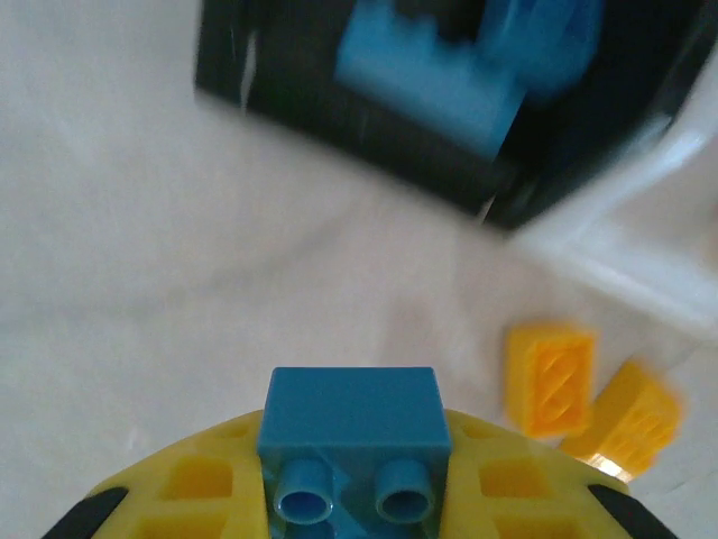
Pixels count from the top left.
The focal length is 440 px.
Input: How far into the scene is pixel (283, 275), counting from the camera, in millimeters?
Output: Maybe 183 millimeters.
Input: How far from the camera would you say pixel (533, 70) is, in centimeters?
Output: Pixel (533, 70) sits about 14.9 centimeters away.
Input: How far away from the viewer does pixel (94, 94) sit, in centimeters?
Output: Depth: 15.5 centimeters.
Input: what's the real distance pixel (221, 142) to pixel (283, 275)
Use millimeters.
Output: Just about 57 millimeters.
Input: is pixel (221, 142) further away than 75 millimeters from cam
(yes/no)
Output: Yes
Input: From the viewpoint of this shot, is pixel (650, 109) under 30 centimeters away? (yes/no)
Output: Yes
